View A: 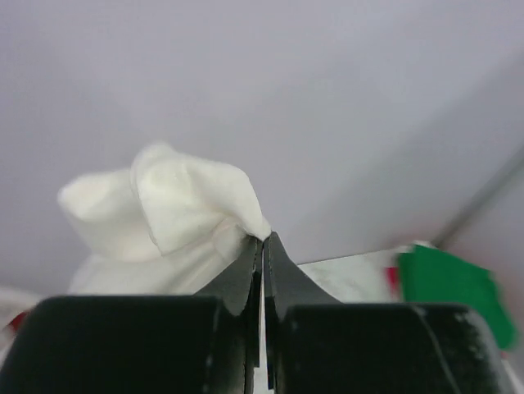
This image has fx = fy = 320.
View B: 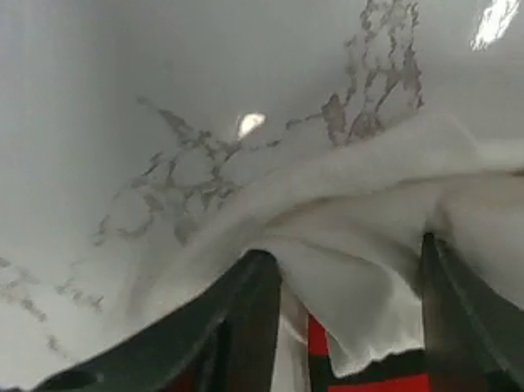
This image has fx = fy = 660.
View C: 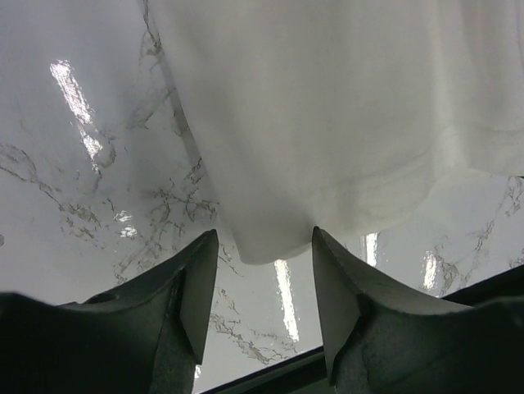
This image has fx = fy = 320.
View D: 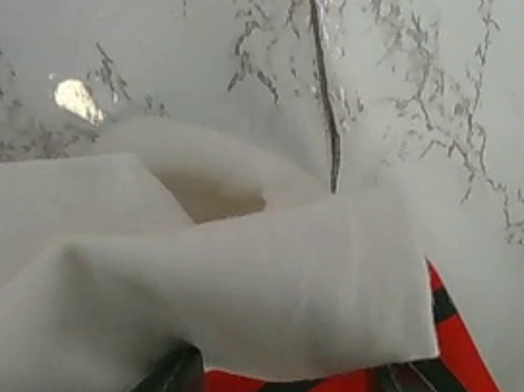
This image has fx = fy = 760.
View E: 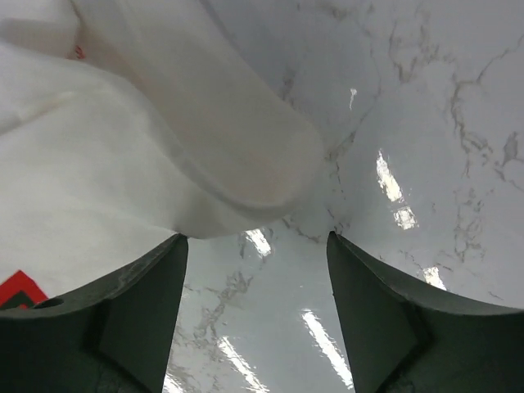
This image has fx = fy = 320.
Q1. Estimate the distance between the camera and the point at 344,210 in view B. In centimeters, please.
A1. 13.9 cm.

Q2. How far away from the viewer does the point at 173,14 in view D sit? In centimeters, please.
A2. 13.7 cm.

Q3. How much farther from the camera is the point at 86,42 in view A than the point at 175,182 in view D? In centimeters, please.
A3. 15.5 cm.

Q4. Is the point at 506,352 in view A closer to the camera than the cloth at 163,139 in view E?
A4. Nope.

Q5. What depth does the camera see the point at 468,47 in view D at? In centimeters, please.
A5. 17.3 cm.

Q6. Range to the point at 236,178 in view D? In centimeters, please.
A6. 15.2 cm.

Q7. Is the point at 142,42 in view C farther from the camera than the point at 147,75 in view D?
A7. Nope.

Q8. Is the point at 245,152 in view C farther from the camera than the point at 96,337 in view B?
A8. Nope.

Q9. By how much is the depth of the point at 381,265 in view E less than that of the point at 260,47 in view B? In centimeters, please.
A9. 2.1 cm.

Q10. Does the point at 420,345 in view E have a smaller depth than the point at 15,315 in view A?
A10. Yep.

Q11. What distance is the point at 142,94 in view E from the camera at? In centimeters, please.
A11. 13.2 cm.

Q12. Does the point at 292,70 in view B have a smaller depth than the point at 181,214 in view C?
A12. Yep.

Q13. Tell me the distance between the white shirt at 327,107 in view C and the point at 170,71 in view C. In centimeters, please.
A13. 6.5 cm.

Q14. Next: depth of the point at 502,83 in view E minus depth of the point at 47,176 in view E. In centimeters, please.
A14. -3.2 cm.

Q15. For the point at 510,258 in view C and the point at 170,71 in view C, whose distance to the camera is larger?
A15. The point at 510,258 in view C.

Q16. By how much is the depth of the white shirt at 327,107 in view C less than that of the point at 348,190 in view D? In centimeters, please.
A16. 3.3 cm.

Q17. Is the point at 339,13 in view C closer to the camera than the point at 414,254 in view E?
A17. Yep.

